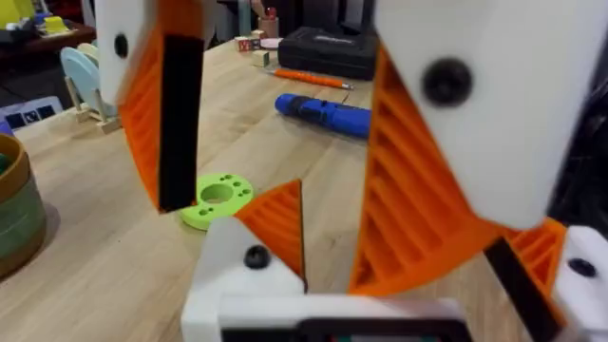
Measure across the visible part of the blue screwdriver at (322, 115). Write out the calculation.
Physical size ≈ 4.1 cm
Edges: (320, 125), (325, 101)
Apparent size = √((325 - 320)² + (125 - 101)²) = 25 px
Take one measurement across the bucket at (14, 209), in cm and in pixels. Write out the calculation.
Physical size ≈ 11.5 cm
Edges: (23, 145), (23, 265)
Apparent size = 265 - 145 = 120 px
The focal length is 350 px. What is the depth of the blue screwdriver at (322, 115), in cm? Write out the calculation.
Distance = focal length · physical size / apparent size = 350 · 4.1 / 25 = 57.4 cm
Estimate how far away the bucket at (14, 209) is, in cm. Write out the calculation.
Distance = focal length · physical size / apparent size = 350 · 11.5 / 120 = 33.5 cm
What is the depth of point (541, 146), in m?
0.07
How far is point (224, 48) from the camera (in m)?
0.93
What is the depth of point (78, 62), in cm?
49.8
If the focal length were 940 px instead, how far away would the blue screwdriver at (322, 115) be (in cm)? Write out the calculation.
Distance = focal length · physical size / apparent size = 940 · 4.1 / 25 = 154.2 cm
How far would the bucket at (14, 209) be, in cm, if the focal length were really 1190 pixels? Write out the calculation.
Distance = focal length · physical size / apparent size = 1190 · 11.5 / 120 = 114.0 cm
